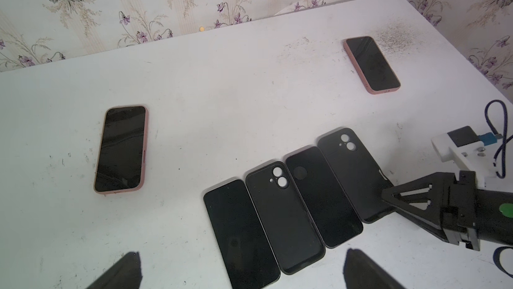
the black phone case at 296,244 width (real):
0.074 meters.
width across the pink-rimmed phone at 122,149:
0.078 meters.
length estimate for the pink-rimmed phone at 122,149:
0.150 meters.
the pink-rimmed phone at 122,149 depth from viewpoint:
0.358 meters.
